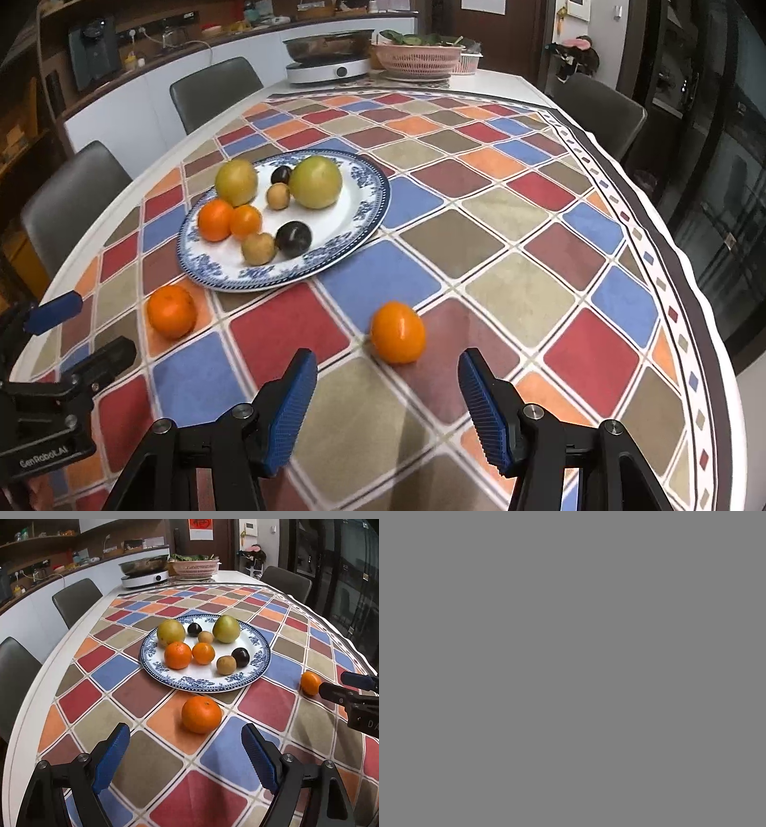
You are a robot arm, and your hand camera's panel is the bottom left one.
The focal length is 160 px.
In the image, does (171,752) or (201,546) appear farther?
(201,546)

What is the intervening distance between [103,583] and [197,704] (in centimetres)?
204.5

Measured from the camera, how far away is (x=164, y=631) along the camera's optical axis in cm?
24.7

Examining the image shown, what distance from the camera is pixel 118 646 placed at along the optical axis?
0.299 meters

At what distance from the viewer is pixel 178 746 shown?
0.154 m

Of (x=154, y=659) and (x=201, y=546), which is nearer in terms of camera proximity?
(x=154, y=659)

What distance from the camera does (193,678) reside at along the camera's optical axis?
0.211m

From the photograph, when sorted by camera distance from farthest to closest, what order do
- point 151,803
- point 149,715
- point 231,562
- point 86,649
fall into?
1. point 231,562
2. point 86,649
3. point 149,715
4. point 151,803

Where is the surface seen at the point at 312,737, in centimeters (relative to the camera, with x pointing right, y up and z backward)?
(15.1, -7.6, -14.2)

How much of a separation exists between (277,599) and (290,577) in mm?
301

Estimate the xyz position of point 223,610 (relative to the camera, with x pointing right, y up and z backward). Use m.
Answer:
(0.091, 0.166, -0.397)

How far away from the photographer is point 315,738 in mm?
141

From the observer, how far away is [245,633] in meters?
0.290

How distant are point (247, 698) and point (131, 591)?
702 millimetres

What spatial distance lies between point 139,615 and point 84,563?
1895mm

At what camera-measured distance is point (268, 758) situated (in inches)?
2.78

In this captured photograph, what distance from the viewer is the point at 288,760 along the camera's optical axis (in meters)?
0.065

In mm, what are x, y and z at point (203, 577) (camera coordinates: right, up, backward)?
(71, 469, -685)

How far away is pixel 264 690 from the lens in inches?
7.89

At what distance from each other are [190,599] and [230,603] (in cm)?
12.5

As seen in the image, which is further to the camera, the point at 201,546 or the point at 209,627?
the point at 201,546

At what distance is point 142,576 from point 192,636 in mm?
551

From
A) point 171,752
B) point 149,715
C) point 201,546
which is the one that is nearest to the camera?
point 171,752
